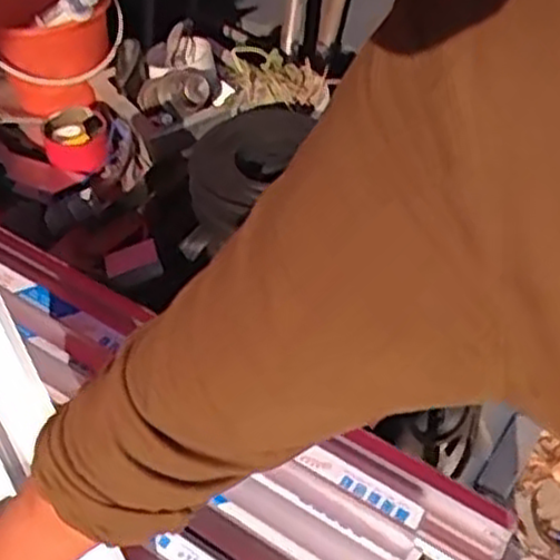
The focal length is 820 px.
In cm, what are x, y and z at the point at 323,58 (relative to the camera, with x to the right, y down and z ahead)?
(10.4, -53.0, 194.1)

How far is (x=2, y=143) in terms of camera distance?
4.236 feet

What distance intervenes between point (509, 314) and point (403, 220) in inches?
1.82

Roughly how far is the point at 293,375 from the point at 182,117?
92.5cm

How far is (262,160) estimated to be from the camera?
103.2 cm

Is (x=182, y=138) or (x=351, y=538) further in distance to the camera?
(x=182, y=138)

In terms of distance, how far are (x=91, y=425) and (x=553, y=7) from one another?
0.303 metres

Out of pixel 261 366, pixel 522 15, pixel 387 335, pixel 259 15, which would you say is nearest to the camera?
pixel 522 15

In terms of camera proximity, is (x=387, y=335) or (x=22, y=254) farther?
(x=22, y=254)

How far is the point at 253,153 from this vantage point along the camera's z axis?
1027 millimetres

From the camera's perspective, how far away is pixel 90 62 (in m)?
1.299

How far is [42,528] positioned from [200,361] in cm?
20.3

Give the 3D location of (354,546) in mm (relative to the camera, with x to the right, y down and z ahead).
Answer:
(63, 224, 692)

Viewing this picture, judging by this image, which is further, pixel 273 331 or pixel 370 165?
pixel 273 331

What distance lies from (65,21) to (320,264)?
108.3 cm

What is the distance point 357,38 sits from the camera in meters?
2.004

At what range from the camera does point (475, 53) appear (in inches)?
8.81

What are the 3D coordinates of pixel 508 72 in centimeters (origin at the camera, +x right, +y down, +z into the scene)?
(6.2, -5.6, 22.1)

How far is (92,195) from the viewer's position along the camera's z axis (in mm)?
1140

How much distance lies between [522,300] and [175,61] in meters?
1.126

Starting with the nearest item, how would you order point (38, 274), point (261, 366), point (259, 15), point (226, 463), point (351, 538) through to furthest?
point (261, 366)
point (226, 463)
point (351, 538)
point (38, 274)
point (259, 15)

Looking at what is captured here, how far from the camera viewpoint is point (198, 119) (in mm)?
1209

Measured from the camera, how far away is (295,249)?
0.976ft
